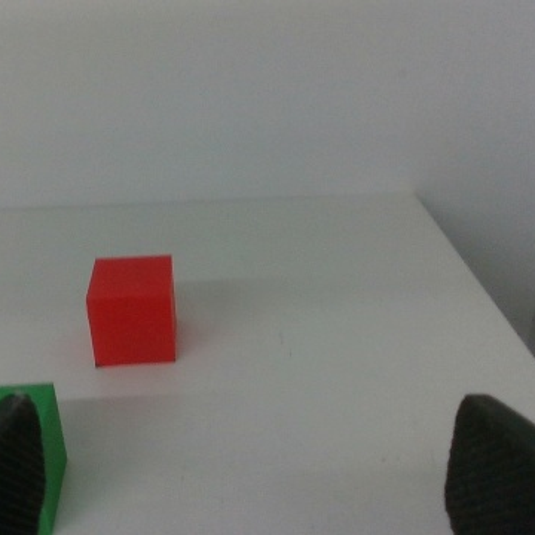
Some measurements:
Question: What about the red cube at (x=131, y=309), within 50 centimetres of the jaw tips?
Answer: yes

